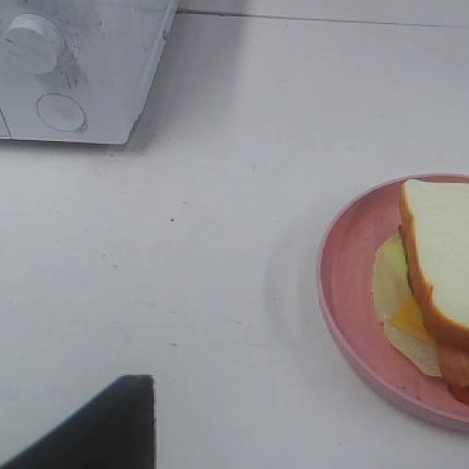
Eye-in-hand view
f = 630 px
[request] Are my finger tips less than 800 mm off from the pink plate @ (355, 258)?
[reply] yes
